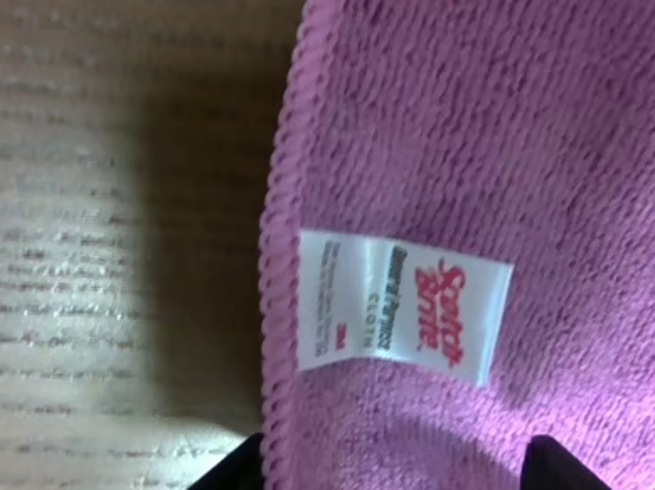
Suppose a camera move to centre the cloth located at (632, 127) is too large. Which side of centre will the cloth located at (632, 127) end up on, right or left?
left

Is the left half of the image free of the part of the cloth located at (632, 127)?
yes

